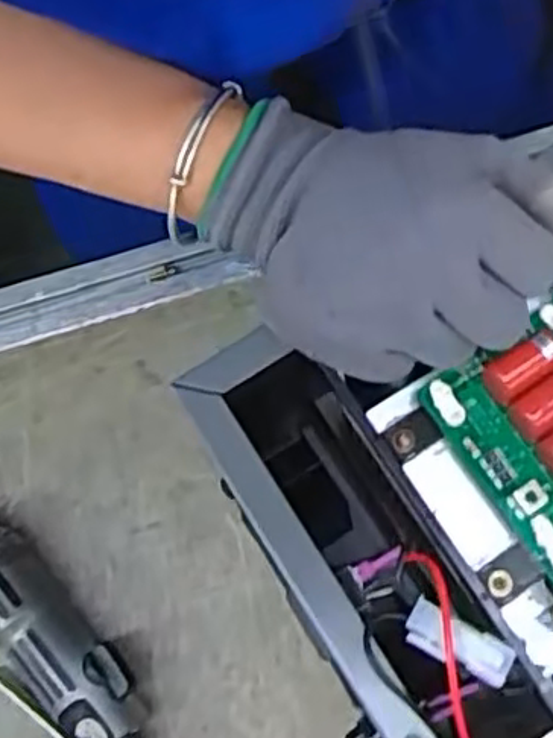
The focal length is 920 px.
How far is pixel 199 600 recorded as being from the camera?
0.515 metres

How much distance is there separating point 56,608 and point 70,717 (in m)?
0.055

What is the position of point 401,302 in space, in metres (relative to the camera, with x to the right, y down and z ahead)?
(0.043, -0.022, 0.307)

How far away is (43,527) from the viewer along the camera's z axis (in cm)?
52.7

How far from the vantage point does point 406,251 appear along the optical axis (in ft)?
1.007

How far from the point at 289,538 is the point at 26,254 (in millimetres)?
1520

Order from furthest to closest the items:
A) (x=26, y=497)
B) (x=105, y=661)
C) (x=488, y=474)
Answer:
(x=26, y=497)
(x=105, y=661)
(x=488, y=474)

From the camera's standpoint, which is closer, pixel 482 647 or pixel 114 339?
pixel 482 647

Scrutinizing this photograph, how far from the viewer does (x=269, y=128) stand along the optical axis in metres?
0.339

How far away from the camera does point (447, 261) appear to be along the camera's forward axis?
302mm

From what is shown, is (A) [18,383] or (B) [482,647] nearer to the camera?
(B) [482,647]

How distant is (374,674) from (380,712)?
0.012m

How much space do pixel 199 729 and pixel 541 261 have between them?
0.327 metres

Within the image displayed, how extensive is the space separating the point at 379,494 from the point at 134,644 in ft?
0.714

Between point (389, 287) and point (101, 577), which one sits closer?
point (389, 287)

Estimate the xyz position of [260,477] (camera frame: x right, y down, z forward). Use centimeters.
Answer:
(-0.5, 3.8, 32.5)

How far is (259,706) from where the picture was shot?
502 mm

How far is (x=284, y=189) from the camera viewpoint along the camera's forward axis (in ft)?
1.101

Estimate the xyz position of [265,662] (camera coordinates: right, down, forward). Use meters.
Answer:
(-0.006, 0.160, 0.506)

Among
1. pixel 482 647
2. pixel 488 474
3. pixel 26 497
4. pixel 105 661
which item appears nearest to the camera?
pixel 482 647

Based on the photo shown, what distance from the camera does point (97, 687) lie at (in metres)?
0.470

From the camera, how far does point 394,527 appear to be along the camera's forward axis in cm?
35.3

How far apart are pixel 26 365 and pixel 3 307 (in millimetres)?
43
